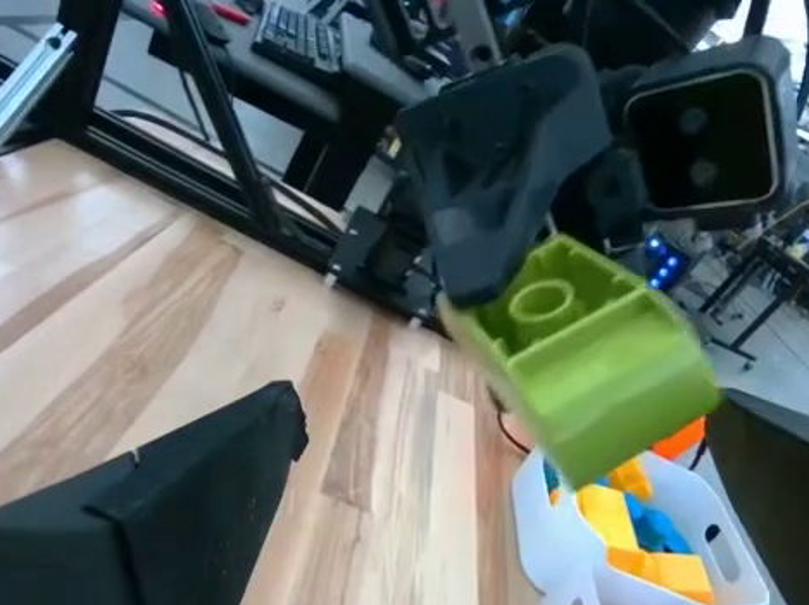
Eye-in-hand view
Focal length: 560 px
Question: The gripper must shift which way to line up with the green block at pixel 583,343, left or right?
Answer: right

